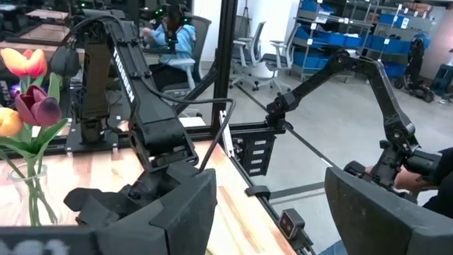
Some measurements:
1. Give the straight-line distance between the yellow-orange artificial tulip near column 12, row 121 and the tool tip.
29.6 centimetres
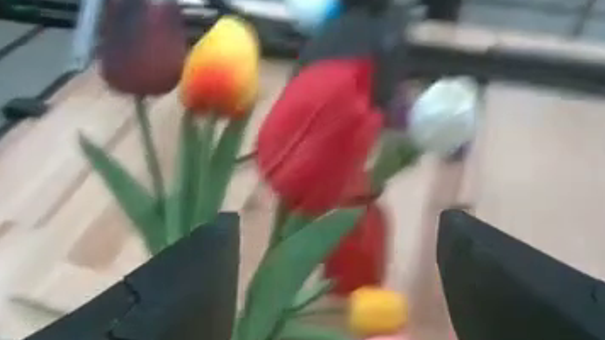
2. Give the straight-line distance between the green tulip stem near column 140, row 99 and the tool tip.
14.9 centimetres
